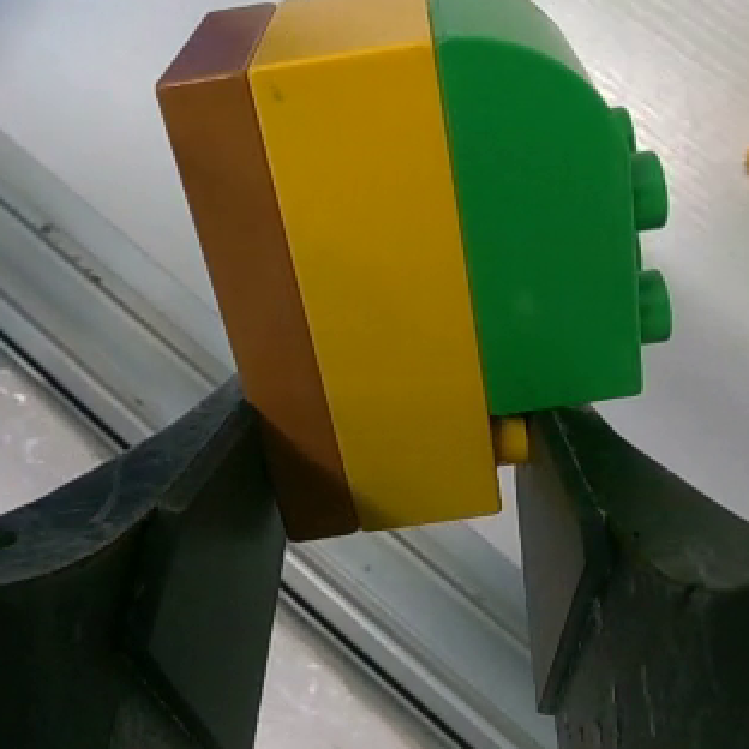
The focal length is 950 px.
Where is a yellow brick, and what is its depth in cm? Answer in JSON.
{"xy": [342, 75], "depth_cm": 9.5}
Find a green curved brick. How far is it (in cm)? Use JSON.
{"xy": [555, 188], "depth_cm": 10.2}
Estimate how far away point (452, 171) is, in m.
0.100
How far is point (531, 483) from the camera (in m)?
0.119
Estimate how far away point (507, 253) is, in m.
0.105
